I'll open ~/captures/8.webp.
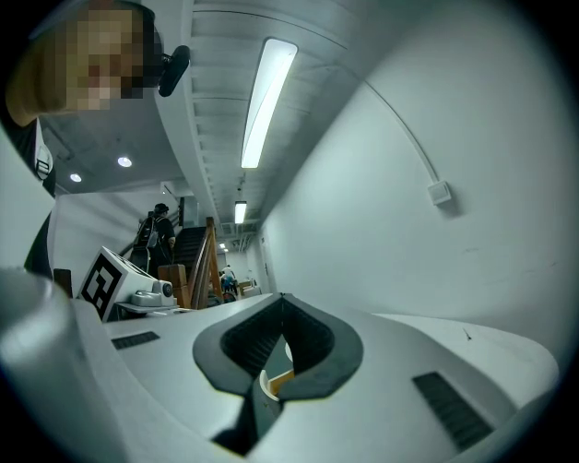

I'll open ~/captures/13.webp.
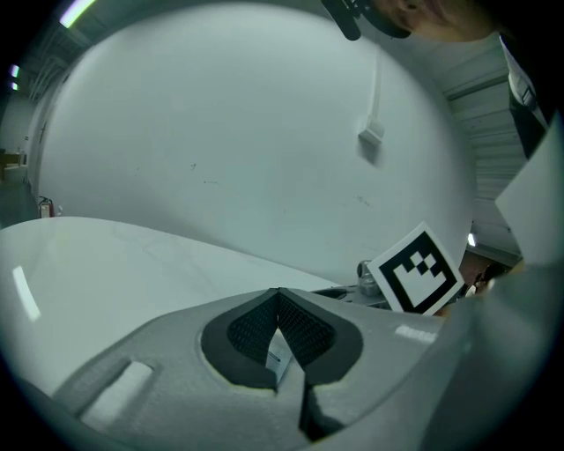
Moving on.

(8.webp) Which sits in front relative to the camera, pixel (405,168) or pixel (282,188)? Pixel (405,168), I think.
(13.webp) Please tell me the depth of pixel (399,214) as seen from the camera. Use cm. Pixel (399,214) sits about 49.9 cm away.
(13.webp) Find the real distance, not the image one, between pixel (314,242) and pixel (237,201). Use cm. Just about 29.2 cm.
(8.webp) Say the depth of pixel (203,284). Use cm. I'd estimate 168.7 cm.
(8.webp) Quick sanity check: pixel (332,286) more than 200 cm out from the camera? No.
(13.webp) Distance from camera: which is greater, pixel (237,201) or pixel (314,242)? That's pixel (314,242).
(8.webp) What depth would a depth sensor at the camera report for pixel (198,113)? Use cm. Estimated at 93.4 cm.
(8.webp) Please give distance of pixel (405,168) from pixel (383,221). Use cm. Roughly 32.8 cm in a straight line.
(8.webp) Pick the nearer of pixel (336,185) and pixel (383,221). The nearer one is pixel (383,221).
